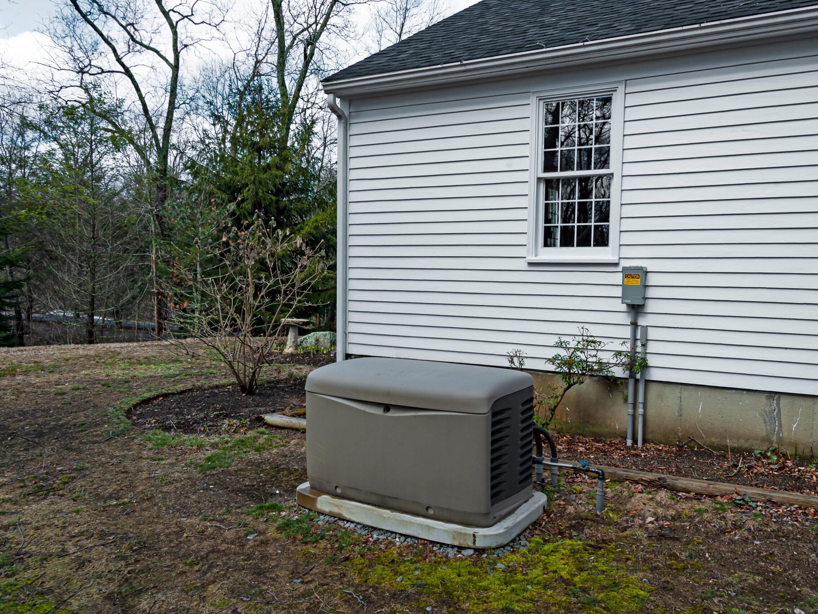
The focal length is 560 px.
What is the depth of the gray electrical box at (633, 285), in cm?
528.9
